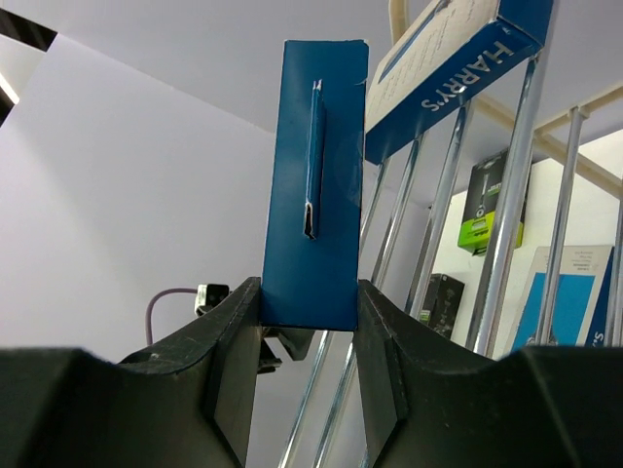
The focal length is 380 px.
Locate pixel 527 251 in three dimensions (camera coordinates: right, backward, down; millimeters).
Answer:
(359, -628, 30)

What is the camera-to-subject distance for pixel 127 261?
77.0cm

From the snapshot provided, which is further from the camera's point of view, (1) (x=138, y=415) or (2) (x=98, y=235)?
(2) (x=98, y=235)

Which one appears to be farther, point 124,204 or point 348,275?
point 124,204

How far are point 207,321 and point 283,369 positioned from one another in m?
0.779

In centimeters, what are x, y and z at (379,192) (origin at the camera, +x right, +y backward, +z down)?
(6.6, -36.2, -3.8)

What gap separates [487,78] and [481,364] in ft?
0.700

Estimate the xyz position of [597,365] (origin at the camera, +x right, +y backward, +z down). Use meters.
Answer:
(0.025, -0.033, 0.011)

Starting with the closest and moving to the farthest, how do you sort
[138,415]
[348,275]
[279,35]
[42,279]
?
[138,415] < [348,275] < [279,35] < [42,279]

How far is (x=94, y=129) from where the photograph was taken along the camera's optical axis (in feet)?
2.611

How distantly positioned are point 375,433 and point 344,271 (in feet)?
0.170

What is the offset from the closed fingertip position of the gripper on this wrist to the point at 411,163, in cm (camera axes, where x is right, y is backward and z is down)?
(8.5, -16.1, -7.5)

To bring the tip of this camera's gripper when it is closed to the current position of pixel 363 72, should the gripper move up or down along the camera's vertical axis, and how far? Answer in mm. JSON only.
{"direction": "up", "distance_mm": 80}

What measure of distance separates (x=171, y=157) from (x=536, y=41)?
30.03 inches

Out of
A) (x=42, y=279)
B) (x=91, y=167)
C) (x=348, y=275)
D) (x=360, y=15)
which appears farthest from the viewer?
(x=91, y=167)

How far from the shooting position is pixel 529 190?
26.86 inches

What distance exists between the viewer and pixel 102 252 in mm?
759

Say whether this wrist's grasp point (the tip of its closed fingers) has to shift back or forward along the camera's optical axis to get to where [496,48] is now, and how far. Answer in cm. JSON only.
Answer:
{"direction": "forward", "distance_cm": 6.0}

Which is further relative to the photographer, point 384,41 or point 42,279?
point 42,279

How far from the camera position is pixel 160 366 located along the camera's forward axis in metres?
0.066

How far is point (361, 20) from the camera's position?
545 mm

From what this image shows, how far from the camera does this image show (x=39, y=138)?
761 mm

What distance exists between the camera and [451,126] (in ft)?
2.276

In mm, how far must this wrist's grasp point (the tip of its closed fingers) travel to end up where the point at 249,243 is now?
718

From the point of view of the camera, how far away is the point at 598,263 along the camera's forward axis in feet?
1.544

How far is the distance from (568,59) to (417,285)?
0.462 metres

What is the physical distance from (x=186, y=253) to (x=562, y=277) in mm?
670
